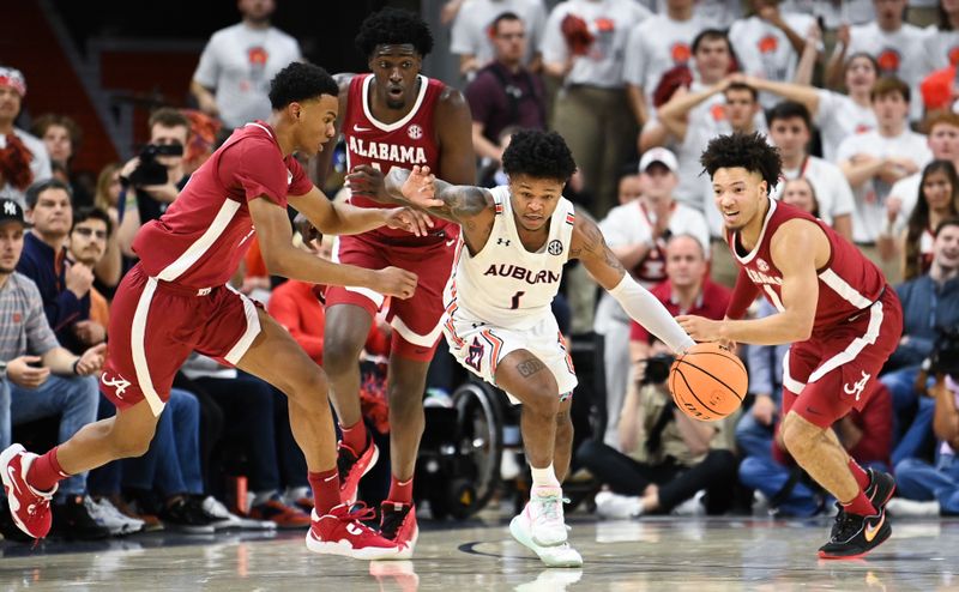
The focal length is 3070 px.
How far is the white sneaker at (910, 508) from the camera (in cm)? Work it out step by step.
Edges: (887, 507), (940, 507)
Physical span across the view ~ 31.3 cm
Span in the image = 940 - 887 = 53 px
Distance from the camera = focal length * physical span / span in the image = 3070 * 31.3 / 53 = 1813.0 cm
